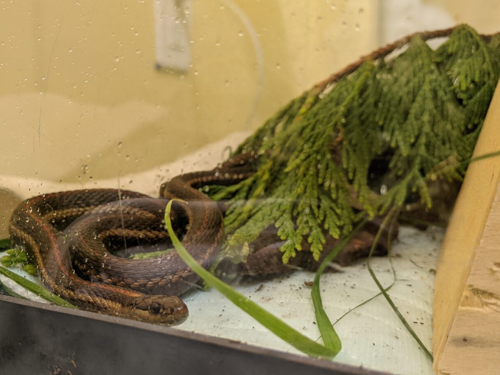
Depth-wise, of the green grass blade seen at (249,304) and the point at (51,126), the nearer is the green grass blade seen at (249,304).
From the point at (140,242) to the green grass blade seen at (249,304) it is 0.087 m.
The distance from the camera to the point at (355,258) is 0.239 m.
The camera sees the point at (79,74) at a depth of 0.236 m.
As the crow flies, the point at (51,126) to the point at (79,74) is 0.029 m.
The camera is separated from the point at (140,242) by 0.238 m.
